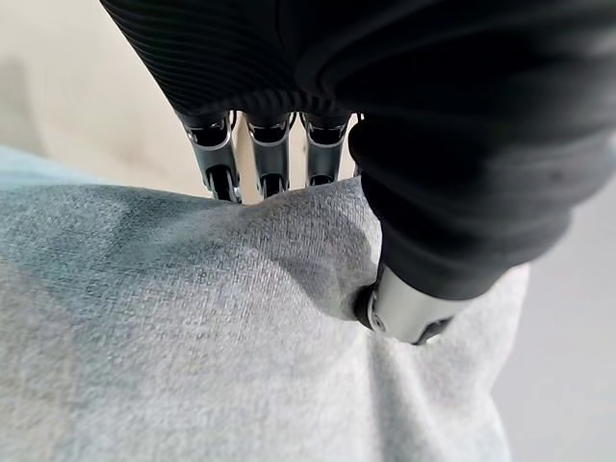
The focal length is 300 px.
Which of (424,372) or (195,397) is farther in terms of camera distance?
(424,372)

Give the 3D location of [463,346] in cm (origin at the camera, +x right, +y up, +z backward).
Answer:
(5.9, -3.9, -12.1)

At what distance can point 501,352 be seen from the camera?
12.6 centimetres

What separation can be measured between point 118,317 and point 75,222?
31 millimetres

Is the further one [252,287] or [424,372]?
[424,372]

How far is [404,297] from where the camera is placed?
0.269 feet

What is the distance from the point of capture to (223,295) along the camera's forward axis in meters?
0.08

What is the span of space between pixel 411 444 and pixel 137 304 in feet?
0.31

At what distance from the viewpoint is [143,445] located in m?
0.08

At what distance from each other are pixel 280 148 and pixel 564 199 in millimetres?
114

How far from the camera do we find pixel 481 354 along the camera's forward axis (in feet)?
0.40

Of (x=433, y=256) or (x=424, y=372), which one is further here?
(x=424, y=372)

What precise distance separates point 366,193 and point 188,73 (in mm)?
57

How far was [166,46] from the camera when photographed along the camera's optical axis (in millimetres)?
73

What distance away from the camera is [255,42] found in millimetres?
69

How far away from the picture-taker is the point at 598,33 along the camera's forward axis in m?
0.04

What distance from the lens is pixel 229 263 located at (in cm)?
8.2

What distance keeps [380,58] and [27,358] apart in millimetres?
117

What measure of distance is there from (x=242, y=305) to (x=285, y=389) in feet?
0.09

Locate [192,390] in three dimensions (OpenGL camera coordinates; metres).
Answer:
(-0.033, -0.039, -0.083)

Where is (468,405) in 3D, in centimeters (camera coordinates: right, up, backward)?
(6.0, -6.1, -11.7)
